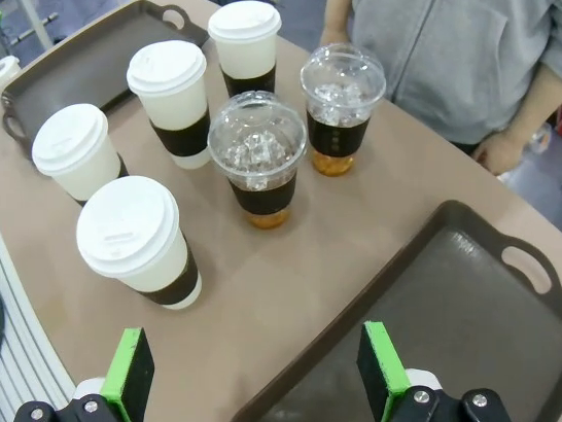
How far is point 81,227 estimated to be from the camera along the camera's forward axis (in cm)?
27.7

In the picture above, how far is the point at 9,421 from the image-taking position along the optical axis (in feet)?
1.474

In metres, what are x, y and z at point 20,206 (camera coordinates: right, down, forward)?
(-0.412, -0.010, 0.488)

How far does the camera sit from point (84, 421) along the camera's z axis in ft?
0.237

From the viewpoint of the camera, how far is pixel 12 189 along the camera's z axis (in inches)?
19.90

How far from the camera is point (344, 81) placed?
1.147 feet

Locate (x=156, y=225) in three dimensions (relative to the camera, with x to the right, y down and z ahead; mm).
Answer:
(-95, 11, 274)

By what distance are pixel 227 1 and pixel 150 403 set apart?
2.277 meters

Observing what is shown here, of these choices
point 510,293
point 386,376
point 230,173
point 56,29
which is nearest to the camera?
point 386,376

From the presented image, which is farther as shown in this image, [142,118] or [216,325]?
[142,118]

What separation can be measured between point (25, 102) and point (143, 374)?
73.4cm

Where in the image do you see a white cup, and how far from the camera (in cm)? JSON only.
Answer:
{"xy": [134, 242], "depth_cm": 26.6}

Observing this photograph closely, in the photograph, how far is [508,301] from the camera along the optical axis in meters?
0.390

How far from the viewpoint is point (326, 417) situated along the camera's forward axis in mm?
342

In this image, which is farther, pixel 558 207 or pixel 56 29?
pixel 56 29

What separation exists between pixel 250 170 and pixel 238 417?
0.773 ft

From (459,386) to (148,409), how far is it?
13.53 inches

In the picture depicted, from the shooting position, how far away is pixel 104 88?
60.3cm
